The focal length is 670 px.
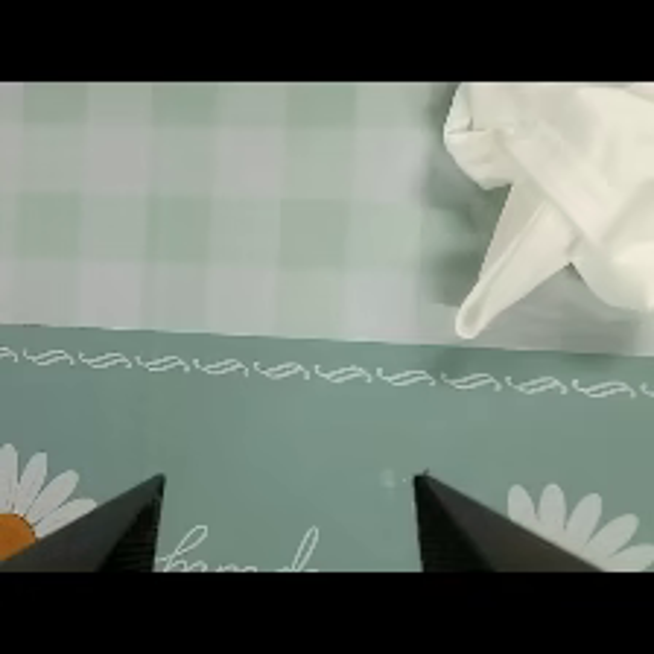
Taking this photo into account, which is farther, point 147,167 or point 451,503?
point 147,167

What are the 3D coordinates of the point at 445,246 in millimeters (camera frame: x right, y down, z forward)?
(92, -67, 381)

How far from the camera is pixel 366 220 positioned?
386 mm

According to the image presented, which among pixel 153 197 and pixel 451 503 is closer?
pixel 451 503

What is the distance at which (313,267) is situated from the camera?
0.391m

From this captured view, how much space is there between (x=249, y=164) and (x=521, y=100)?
0.151 m

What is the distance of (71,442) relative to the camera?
16.15 inches

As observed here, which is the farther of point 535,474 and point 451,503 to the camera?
point 535,474

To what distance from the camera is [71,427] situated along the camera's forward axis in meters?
0.410

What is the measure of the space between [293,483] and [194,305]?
12.1cm

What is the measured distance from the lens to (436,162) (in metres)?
0.381

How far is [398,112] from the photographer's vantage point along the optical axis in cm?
38.2

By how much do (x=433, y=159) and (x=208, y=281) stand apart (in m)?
0.147

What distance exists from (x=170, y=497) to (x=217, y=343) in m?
0.097

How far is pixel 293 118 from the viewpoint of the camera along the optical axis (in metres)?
0.390

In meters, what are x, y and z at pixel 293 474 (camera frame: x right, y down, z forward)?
(0.006, 0.065, 0.393)

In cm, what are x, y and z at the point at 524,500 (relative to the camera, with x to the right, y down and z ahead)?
(13.5, 7.7, 37.6)

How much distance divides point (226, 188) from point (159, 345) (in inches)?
4.02

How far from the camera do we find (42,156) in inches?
16.09

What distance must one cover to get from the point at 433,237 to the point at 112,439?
225mm

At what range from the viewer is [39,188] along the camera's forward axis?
16.13 inches
